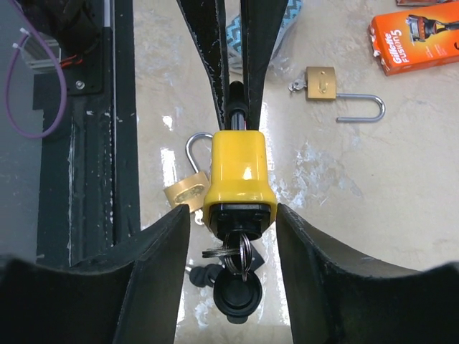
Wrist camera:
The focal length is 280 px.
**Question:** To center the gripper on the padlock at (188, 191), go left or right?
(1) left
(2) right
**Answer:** (1) left

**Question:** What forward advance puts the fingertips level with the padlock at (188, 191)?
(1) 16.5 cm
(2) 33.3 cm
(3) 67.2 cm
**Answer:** (1) 16.5 cm

